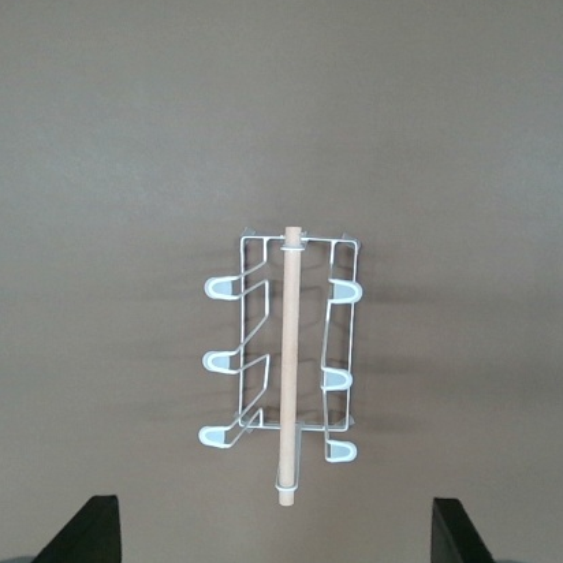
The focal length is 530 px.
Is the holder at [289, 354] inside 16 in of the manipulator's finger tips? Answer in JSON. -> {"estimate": true}
